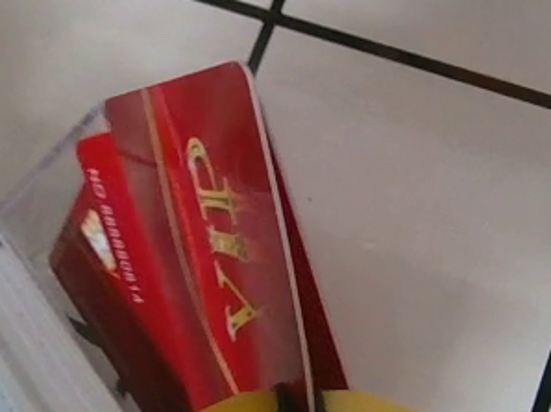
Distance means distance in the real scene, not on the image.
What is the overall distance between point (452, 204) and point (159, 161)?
0.100 meters

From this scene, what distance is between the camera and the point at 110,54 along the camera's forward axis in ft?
0.695

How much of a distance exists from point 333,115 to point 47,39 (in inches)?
3.52

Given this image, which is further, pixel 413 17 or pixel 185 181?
pixel 413 17

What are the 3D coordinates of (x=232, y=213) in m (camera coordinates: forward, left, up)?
(0.106, 0.006, -0.001)

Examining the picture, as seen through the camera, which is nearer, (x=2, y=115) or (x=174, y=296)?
(x=174, y=296)

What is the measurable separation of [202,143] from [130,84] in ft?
0.360

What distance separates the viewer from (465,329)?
0.183 meters

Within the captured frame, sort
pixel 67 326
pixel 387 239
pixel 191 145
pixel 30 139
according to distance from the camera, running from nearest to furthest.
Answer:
1. pixel 191 145
2. pixel 67 326
3. pixel 387 239
4. pixel 30 139

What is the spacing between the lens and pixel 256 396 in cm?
8.9

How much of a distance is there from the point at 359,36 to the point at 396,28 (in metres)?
0.010

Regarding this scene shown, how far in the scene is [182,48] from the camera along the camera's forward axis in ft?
0.683

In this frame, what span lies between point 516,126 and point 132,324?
0.380 feet

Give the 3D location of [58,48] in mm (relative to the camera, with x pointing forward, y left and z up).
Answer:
(215, 64, 47)

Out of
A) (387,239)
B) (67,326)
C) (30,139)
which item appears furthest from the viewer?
(30,139)

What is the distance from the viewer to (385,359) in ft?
0.607

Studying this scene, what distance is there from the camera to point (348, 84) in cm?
19.8

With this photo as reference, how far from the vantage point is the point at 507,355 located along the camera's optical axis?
0.591ft

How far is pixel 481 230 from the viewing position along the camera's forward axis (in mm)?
186

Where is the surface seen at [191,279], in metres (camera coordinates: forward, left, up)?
(0.112, 0.013, -0.011)

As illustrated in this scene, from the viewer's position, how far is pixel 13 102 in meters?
0.214

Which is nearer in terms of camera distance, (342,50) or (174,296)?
(174,296)

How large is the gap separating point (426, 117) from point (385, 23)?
1.16 inches
